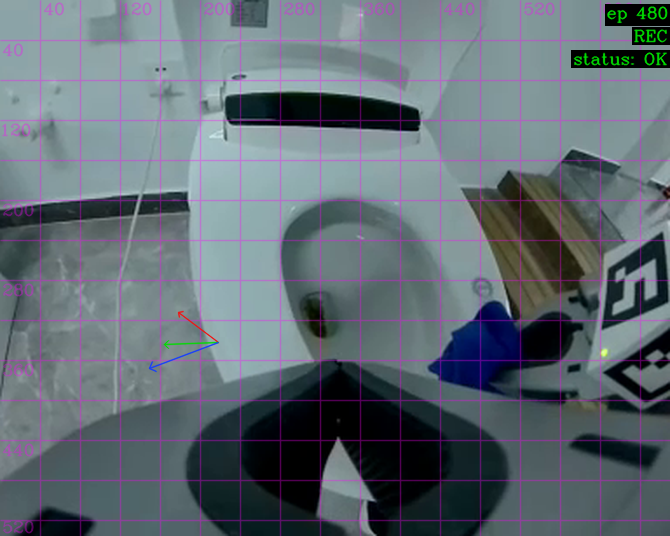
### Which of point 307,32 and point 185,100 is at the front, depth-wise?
point 307,32

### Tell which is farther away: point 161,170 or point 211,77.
point 161,170

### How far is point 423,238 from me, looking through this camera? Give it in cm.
35.3 cm

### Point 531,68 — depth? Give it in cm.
57.2 cm

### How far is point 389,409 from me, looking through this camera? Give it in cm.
7.9 cm

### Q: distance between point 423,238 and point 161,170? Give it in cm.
71.7 cm

